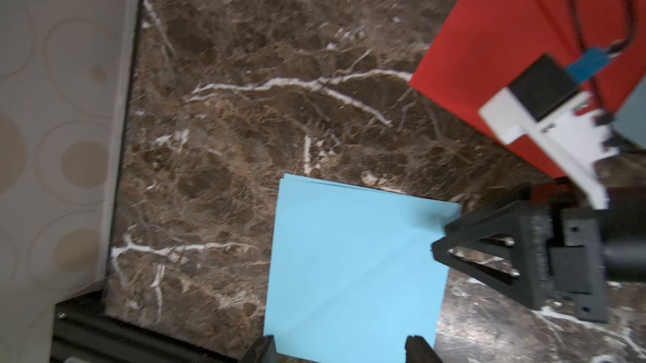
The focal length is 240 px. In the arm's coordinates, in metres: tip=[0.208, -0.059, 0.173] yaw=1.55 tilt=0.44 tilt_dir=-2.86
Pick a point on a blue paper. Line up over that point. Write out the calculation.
Blue paper: at (357, 280)
Where the gripper would land: (360, 253)
Gap right in the picture: about -0.002 m
Gap up in the picture: about -0.029 m
Picture right, in the arm's axes = (cos(yaw), sin(yaw)) = (cos(1.55), sin(1.55)) = (0.021, 1.000)
Picture up, in the arm's axes = (-sin(yaw), cos(yaw)) = (-1.000, 0.021)
Move = gap right * picture right + gap up * picture up = -0.002 * (0.021, 1.000) + (-0.029) * (-1.000, 0.021) = (0.029, -0.003) m
Goal = tip + move = (0.208, -0.059) + (0.029, -0.003) = (0.237, -0.062) m
Length of the move = sqrt(0.029^2 + (-0.003)^2) = 0.029 m
Lined up before the move (within 0.02 m)? 0.029 >= 0.02, so no
